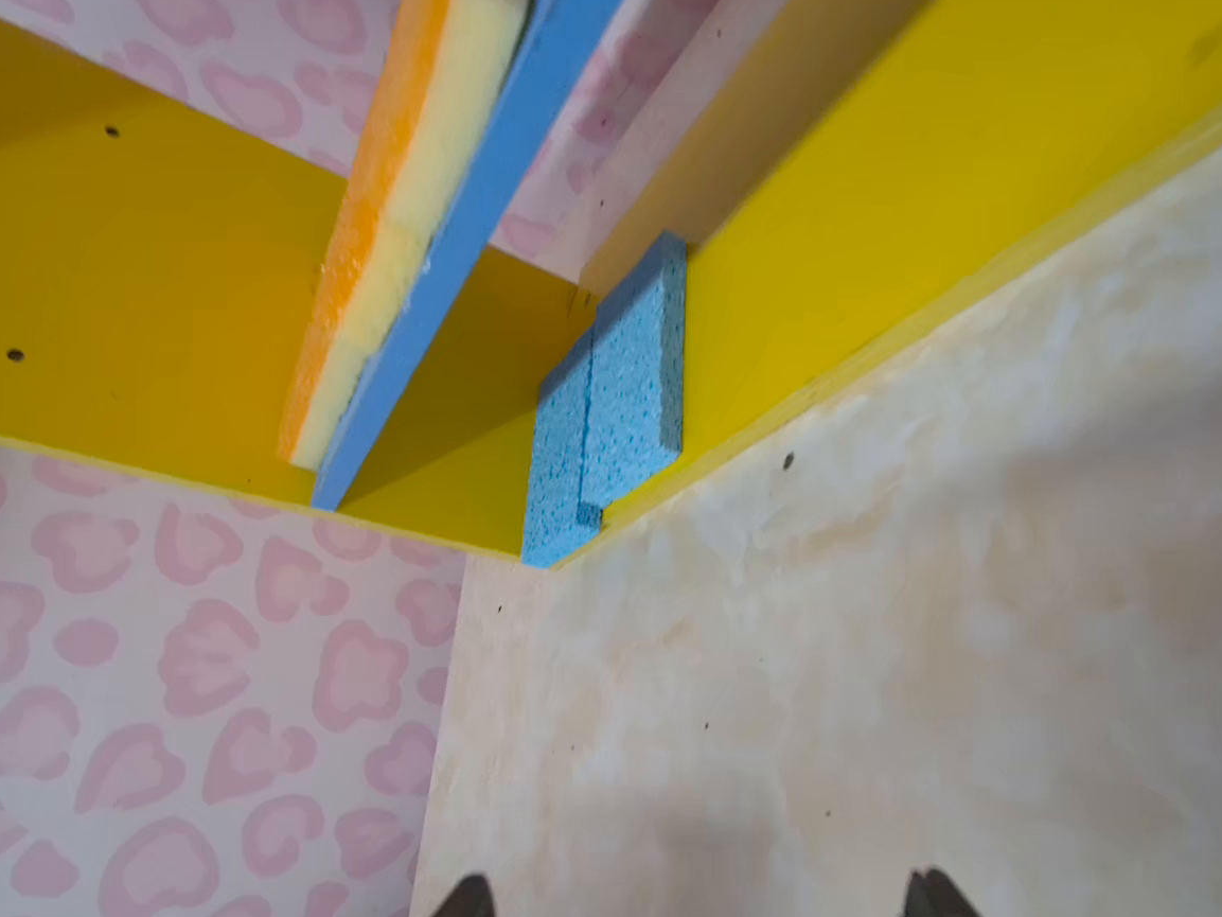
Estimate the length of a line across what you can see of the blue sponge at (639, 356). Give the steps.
True size ≈ 12.1 cm
Opposite edges: (630, 492), (646, 253)
Size in pixels = √((646 - 630)² + (492 - 253)²) = 240 px
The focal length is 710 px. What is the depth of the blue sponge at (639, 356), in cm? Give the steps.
Distance = focal length × true size / size in pixels = 710 × 12.1 / 240 = 35.8 cm
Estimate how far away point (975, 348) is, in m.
0.216
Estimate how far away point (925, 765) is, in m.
0.199
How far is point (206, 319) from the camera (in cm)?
36.8
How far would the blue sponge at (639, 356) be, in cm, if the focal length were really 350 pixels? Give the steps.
Distance = focal length × true size / size in pixels = 350 × 12.1 / 240 = 17.6 cm
